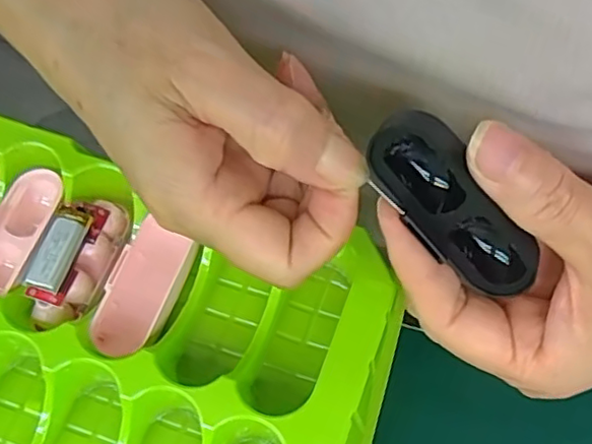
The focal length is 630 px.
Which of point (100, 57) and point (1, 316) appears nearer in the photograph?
point (100, 57)

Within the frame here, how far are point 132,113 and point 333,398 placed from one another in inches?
4.17

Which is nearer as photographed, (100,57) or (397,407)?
(100,57)

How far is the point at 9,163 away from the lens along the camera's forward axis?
26.4 centimetres

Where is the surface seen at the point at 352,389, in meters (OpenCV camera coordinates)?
(0.019, 0.057, 0.203)

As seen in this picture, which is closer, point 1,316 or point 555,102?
point 555,102

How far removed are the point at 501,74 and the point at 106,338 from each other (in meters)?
0.166

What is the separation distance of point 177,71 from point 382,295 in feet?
0.319

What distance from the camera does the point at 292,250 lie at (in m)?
0.190

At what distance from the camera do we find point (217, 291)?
25.4cm

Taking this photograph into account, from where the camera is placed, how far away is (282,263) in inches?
7.44

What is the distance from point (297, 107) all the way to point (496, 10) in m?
0.067

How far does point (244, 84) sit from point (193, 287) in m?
0.096

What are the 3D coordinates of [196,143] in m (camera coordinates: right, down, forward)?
(-0.027, -0.020, 0.184)

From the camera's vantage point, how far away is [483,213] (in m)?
0.177

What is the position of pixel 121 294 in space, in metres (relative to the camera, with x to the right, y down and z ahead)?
(-0.067, 0.030, 0.245)

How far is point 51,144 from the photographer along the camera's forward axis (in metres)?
0.261

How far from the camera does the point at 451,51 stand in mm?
209

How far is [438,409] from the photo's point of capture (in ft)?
0.750

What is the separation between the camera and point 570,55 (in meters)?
0.188
